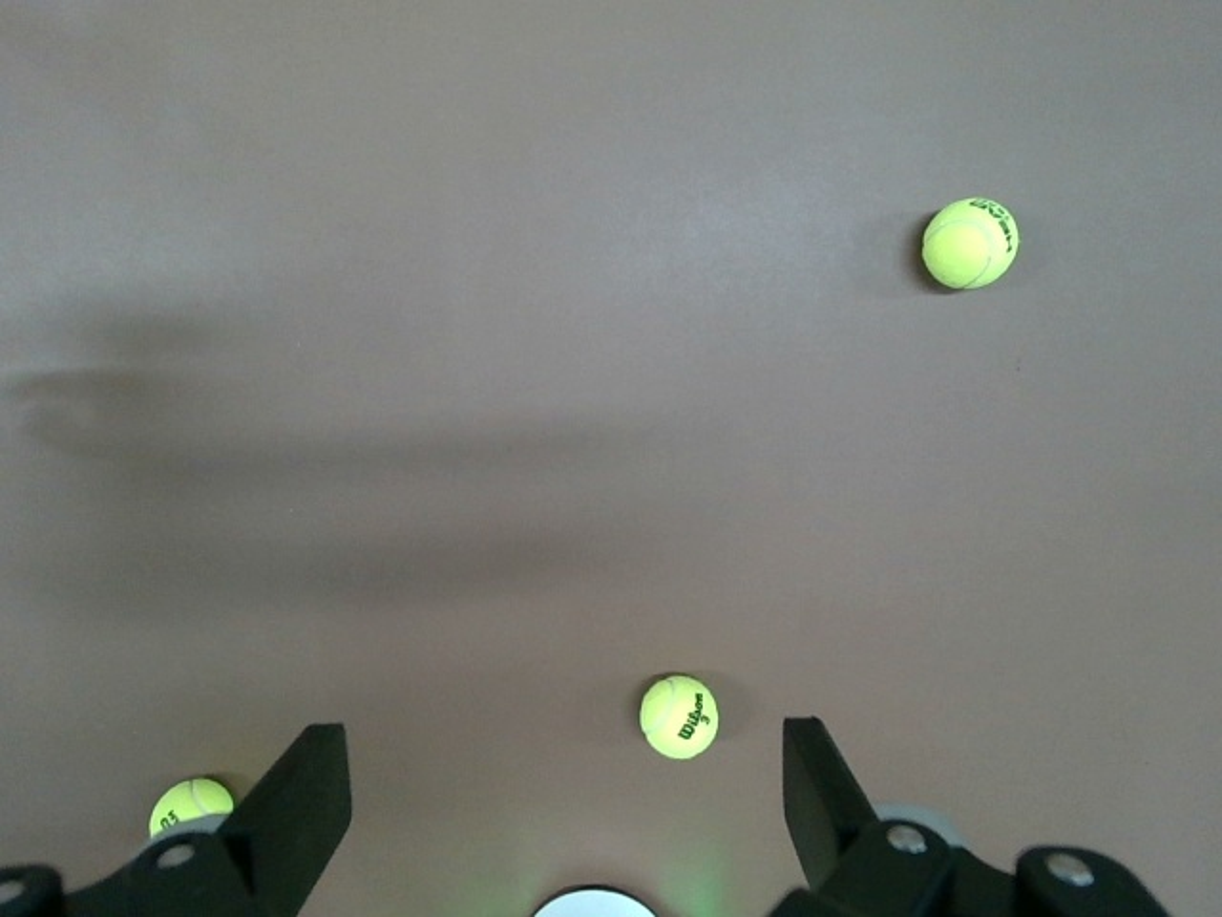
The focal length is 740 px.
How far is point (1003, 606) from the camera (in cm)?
65.1
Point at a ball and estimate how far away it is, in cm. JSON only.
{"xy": [969, 247], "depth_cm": 54.0}
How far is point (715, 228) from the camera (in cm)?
59.3
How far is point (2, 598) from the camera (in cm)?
67.4
